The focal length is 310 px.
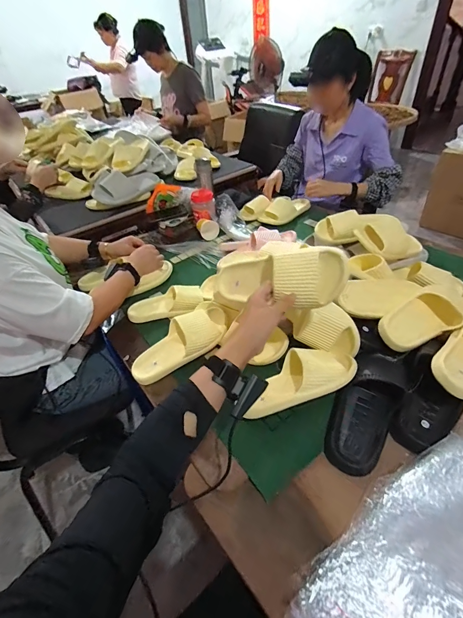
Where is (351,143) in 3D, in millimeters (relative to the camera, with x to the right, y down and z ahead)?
(447, -618, 1149)

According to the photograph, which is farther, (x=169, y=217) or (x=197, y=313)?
(x=169, y=217)

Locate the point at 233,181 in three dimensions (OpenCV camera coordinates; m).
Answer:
(0.010, -0.545, 1.319)

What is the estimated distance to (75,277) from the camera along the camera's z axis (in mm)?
962

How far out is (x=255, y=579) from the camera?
43.3 cm

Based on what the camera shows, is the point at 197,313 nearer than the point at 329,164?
Yes

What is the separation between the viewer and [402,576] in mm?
404

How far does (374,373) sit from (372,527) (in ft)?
0.80

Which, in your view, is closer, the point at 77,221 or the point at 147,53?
the point at 77,221

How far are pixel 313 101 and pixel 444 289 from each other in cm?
84.1

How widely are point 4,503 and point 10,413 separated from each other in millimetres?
610

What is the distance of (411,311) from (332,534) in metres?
0.44

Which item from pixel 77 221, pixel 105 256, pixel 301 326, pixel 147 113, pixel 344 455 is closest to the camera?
pixel 344 455

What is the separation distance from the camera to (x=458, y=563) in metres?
0.41

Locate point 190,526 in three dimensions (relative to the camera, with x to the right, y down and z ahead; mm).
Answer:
(-130, 691, 981)

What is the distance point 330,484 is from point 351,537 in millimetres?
72

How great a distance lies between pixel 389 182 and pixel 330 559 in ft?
3.79

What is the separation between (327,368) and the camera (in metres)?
0.57

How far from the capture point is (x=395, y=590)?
396 millimetres

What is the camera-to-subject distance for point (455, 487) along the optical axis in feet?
1.52

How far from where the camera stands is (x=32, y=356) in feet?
2.52

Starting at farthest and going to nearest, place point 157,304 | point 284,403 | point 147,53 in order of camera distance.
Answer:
point 147,53
point 157,304
point 284,403

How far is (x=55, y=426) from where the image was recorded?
0.85 meters
